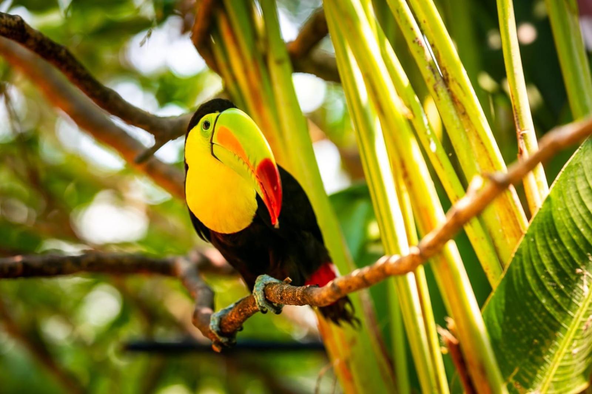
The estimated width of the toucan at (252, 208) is 0.16 m.
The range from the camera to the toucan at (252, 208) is 1.28 m.
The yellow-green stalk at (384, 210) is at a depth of 1.14 m.
